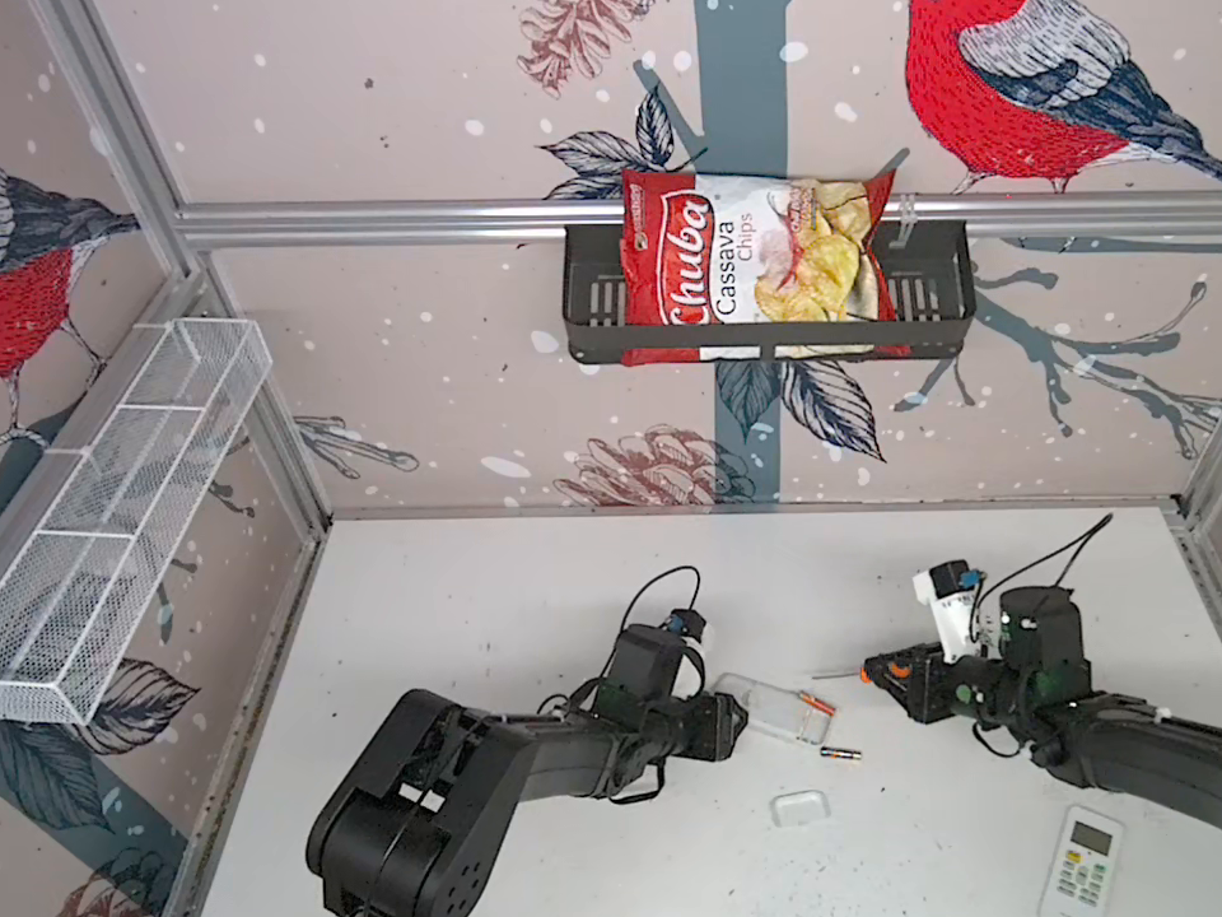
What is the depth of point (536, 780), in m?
0.634
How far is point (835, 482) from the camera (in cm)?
125.3
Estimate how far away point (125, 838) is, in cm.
89.4
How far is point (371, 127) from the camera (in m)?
0.902
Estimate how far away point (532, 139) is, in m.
0.918
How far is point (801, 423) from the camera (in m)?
1.191
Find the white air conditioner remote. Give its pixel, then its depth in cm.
(1080, 878), 89.4 cm
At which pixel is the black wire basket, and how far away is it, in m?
(934, 275), 0.961 m
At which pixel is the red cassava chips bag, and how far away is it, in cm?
(696, 251), 88.4 cm
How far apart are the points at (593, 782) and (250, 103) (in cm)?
70.5
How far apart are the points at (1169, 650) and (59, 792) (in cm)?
114.8
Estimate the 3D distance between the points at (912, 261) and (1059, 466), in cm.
43.4
